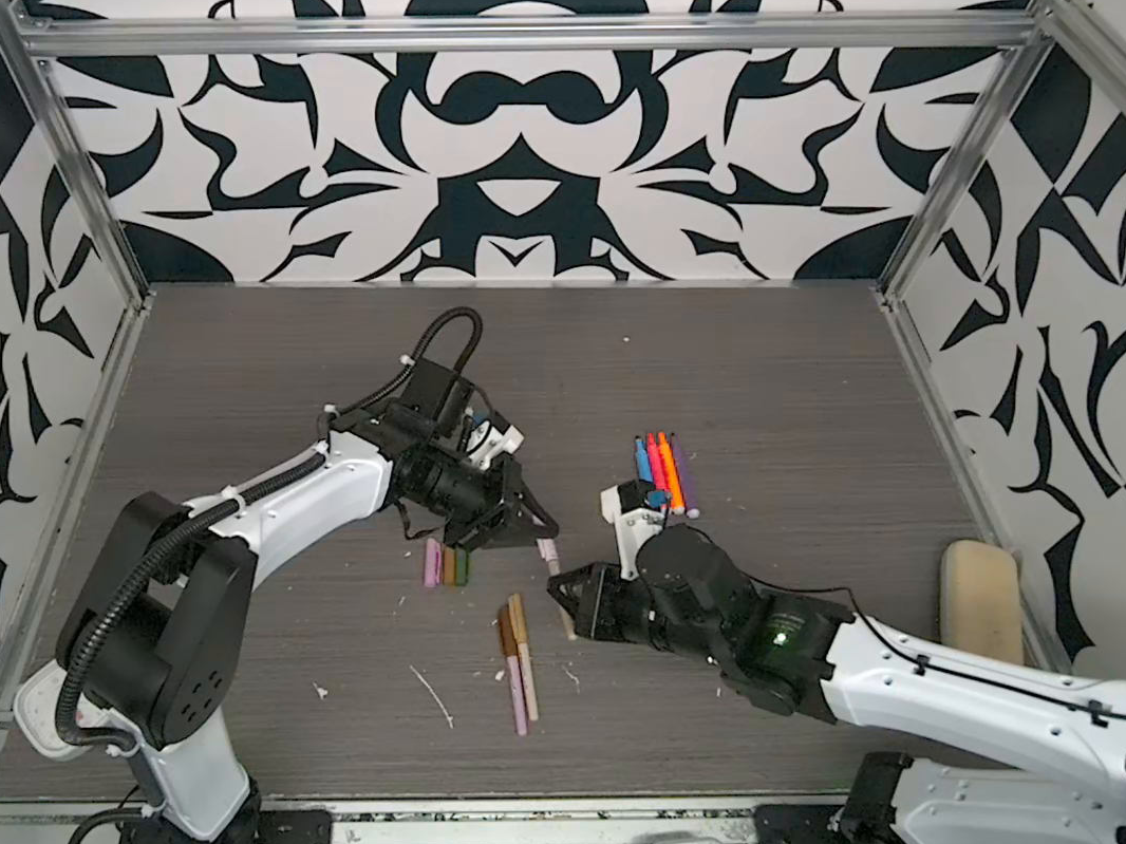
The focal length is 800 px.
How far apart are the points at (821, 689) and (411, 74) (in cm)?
81.9
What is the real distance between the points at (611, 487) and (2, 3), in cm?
86.6
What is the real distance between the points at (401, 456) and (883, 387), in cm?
78.9
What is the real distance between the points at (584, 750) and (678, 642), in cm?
23.2
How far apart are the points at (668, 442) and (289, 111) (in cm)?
65.4
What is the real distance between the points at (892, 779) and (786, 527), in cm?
35.2
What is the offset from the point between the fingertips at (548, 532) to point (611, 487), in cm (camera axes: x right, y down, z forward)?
5.3, -5.9, -7.6
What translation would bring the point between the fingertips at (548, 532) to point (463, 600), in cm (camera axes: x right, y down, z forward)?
-9.1, 9.3, 7.8
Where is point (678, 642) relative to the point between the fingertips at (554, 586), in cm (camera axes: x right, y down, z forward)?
8.9, 0.7, -14.3
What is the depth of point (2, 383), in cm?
94.7
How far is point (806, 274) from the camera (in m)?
1.265
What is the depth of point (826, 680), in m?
0.555
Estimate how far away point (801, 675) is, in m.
0.562
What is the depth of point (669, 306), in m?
1.261
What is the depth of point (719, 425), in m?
1.072
